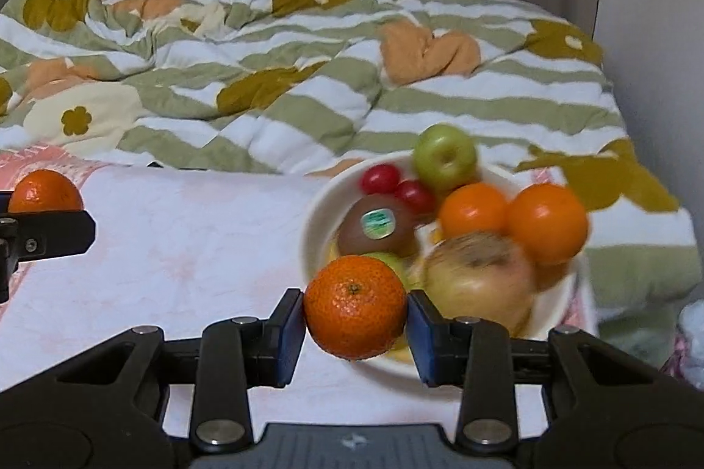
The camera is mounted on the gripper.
### Counting objects from the left edge of the photo, would the small orange fruit located at (46,189) be counted before the green apple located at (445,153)? Answer in JSON.
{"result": "yes"}

### If a grayscale depth render shows close things white and distant things black, which would be whiter, the green apple or the small orange fruit located at (46,189)? Answer in JSON.
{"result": "the small orange fruit"}

### From the camera's viewpoint, would 'go left of the green apple' be a good hint for finding the small orange fruit located at (46,189)? Answer in JSON.
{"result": "yes"}

### If an editor dragged the two together until they overlapped, respecting occlusion by depth, which of the small orange fruit located at (46,189) or the green apple would stay fully visible? Answer in JSON.
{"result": "the small orange fruit"}

